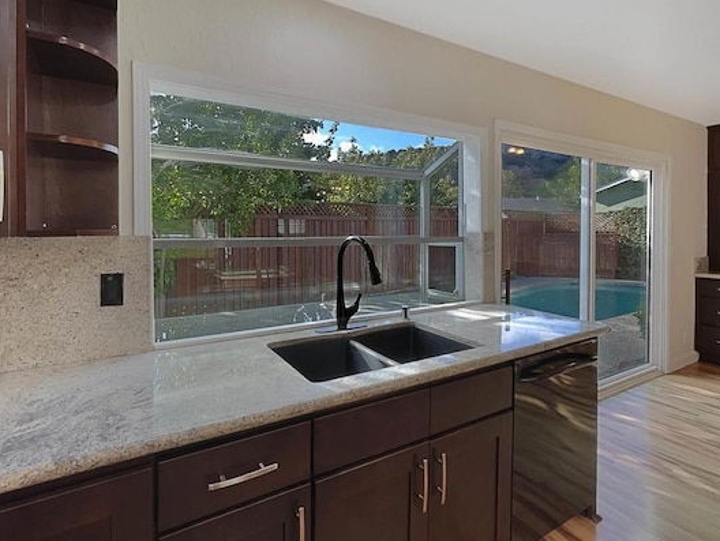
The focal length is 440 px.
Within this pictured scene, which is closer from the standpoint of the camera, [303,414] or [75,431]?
[75,431]

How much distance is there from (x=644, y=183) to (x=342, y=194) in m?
3.36

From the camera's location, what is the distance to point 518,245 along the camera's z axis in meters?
3.22

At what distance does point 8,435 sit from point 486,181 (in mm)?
2649

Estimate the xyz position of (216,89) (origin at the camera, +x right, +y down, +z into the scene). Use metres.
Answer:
(-0.61, -0.76, 1.85)

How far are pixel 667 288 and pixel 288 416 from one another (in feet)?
14.9

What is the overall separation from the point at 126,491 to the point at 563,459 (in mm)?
1802

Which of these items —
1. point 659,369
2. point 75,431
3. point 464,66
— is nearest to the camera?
point 75,431

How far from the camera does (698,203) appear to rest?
15.8ft

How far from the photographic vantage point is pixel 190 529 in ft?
3.28

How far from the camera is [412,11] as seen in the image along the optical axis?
2.28m

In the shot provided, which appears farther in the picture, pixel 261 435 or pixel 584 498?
pixel 584 498

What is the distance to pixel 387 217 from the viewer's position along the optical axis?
8.56ft

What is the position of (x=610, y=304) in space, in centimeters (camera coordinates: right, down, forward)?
(220, 31, 399)

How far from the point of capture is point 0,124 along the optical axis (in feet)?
3.37

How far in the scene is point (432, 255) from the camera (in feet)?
9.35

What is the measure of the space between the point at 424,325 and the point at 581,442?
2.91ft

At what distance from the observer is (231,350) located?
170cm

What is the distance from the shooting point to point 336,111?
7.21 feet

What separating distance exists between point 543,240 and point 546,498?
202cm

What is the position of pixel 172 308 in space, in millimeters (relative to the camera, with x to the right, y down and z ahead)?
(-827, 169, 1880)

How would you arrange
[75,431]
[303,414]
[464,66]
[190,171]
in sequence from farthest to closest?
[464,66] → [190,171] → [303,414] → [75,431]

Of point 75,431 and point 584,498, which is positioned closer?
point 75,431
